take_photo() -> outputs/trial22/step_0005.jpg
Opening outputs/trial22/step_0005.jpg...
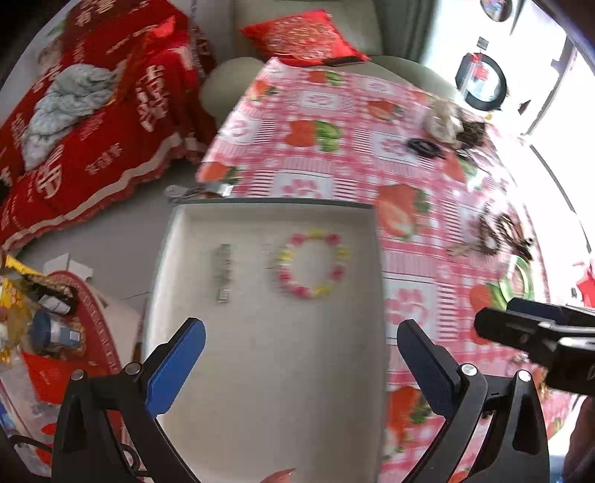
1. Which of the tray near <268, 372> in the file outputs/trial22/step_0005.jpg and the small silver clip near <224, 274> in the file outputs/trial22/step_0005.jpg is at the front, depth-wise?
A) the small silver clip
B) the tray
B
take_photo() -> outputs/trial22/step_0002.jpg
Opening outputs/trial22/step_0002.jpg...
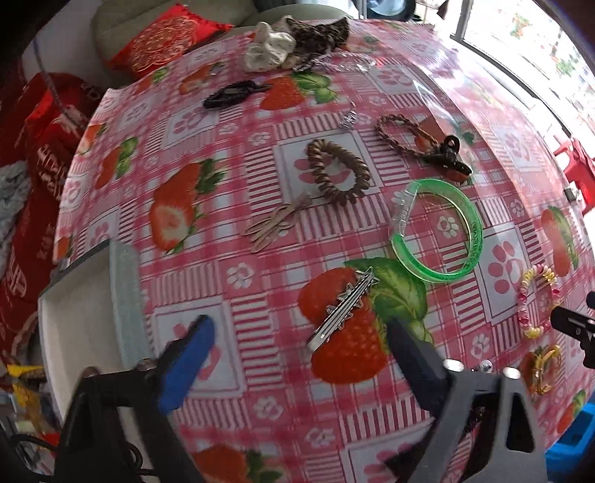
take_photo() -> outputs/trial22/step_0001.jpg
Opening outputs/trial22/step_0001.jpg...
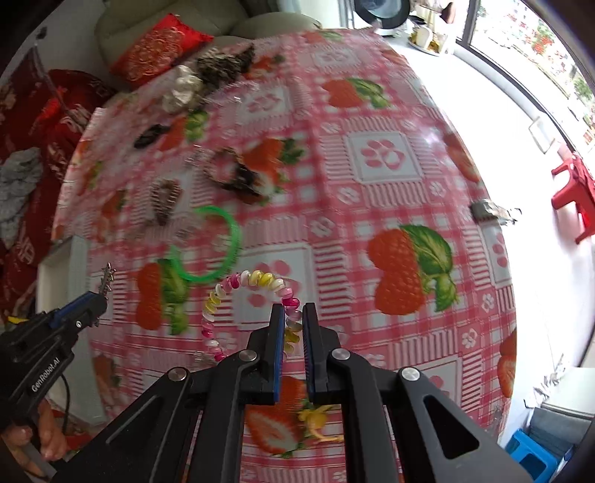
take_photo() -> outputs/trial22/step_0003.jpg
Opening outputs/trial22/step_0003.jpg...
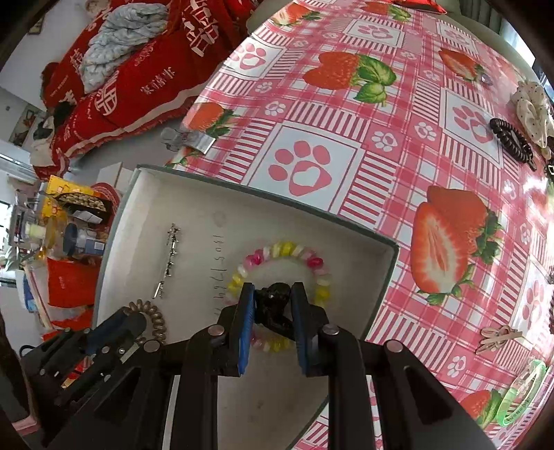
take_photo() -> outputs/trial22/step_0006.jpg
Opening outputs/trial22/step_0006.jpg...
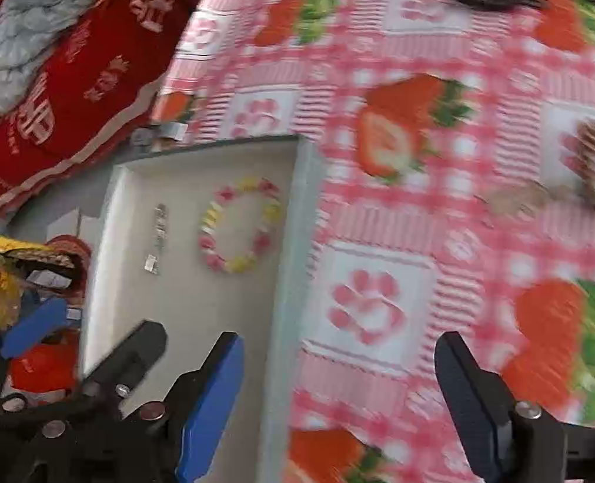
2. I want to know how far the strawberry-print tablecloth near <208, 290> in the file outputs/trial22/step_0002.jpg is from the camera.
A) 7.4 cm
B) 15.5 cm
B
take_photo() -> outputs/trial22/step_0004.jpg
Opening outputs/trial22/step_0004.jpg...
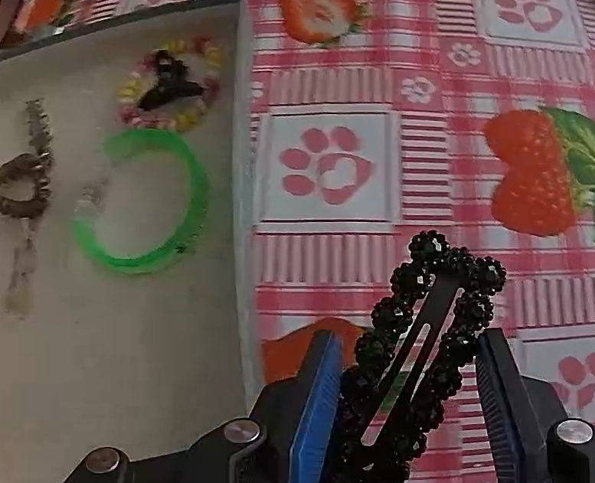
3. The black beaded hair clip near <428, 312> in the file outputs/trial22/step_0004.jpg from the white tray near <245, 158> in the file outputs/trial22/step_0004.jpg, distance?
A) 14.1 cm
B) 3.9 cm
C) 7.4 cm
A
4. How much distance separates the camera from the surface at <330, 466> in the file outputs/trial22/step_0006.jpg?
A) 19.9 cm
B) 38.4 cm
A
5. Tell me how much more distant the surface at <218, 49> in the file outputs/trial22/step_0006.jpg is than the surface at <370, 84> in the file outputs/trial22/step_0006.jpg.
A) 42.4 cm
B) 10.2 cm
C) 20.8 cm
B
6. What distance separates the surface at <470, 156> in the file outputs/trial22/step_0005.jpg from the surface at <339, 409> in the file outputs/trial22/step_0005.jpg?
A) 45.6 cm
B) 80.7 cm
A
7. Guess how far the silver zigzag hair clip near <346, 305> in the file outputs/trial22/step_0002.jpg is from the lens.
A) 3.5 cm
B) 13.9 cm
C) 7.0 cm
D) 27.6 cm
B
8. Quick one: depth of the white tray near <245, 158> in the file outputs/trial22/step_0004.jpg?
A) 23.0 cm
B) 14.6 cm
A
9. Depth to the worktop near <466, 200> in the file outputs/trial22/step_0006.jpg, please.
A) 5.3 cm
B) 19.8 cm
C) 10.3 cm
B
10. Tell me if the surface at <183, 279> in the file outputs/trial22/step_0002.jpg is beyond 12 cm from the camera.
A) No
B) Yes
B
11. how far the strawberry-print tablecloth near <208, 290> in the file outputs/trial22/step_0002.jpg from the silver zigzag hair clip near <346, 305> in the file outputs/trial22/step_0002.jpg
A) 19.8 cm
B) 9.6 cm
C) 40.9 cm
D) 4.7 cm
B
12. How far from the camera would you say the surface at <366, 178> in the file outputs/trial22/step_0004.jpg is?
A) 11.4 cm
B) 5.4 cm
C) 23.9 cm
C
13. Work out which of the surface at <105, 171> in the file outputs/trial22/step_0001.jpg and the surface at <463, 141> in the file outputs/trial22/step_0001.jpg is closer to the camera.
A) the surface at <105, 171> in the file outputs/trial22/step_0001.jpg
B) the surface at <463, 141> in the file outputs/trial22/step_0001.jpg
B
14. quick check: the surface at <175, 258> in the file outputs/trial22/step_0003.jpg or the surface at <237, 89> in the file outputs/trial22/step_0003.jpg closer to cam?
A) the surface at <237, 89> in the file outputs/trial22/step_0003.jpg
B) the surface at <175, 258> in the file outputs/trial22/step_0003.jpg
B
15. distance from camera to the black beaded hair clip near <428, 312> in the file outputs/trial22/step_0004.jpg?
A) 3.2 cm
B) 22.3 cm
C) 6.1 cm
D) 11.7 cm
D
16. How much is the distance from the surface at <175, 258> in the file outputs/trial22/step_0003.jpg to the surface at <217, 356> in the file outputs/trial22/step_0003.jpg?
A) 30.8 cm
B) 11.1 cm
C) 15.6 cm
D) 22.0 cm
B
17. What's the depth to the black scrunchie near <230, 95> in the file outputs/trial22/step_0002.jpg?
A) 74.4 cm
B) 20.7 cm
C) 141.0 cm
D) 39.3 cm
B
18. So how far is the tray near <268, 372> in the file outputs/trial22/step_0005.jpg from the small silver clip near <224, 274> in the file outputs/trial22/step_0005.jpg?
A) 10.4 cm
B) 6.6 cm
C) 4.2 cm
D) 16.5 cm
A
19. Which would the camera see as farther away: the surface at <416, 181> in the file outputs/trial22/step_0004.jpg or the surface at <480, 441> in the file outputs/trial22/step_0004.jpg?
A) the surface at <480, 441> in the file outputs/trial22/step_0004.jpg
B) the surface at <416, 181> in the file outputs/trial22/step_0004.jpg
B
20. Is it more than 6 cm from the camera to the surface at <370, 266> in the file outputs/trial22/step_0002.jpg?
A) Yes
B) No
A
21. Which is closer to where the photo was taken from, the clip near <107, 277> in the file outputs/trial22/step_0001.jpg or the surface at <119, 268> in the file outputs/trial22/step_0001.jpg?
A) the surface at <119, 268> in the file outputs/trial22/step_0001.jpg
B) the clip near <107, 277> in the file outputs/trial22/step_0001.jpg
B
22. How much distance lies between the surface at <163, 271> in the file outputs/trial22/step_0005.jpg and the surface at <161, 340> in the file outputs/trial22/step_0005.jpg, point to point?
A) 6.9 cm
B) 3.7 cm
A
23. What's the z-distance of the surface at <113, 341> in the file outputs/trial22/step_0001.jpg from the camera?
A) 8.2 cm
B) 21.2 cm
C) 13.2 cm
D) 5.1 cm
B
